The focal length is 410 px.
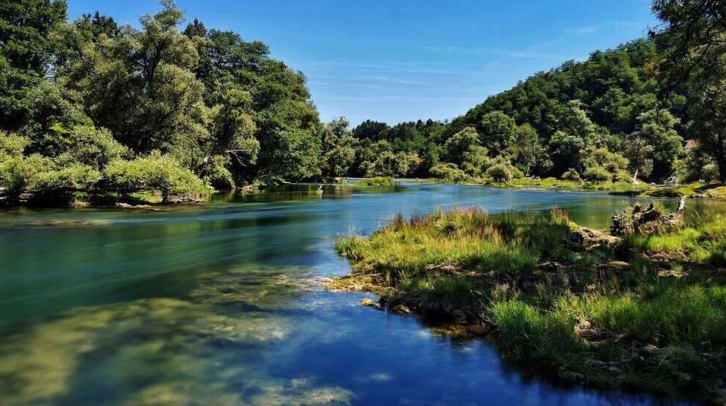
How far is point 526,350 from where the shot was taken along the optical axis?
739 cm

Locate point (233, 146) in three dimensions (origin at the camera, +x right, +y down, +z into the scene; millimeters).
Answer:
(-17264, -7544, 54907)

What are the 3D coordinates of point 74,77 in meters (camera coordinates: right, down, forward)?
(-27.97, -12.16, 39.85)

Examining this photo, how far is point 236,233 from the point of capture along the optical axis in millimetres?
22612

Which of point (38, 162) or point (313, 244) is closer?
point (313, 244)

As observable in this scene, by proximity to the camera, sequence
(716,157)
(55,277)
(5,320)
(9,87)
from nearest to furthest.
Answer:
1. (5,320)
2. (55,277)
3. (9,87)
4. (716,157)

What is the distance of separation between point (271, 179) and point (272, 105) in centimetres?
1353

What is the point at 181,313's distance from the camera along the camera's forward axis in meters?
9.88

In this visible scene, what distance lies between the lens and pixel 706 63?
1619cm

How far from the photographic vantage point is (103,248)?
58.3ft

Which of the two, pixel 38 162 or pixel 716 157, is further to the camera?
pixel 716 157

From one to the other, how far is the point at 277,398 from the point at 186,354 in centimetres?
244

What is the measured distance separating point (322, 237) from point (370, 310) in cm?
1183

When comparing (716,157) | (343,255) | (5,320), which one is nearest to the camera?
(5,320)

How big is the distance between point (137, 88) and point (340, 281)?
36.6 metres

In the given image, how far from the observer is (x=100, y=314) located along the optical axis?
9.86 m

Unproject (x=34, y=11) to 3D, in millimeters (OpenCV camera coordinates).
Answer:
(-34485, -20107, 43023)

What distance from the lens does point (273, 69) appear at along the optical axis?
73009 millimetres

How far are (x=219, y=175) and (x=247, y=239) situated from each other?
32939 millimetres

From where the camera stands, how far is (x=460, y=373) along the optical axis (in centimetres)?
688

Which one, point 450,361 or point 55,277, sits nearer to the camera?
point 450,361

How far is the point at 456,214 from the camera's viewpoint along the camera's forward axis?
1907cm

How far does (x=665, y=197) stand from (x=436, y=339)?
160 ft
